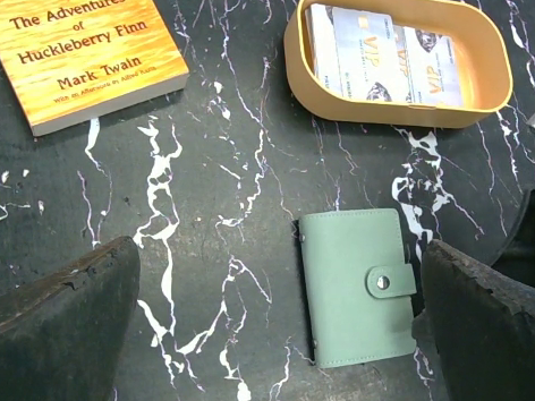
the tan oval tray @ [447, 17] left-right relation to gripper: right
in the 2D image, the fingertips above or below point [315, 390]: above
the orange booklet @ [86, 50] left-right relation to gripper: left
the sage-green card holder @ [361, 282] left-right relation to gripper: right
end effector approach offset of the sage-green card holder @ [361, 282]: 3.4 in
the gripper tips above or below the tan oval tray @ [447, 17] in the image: below
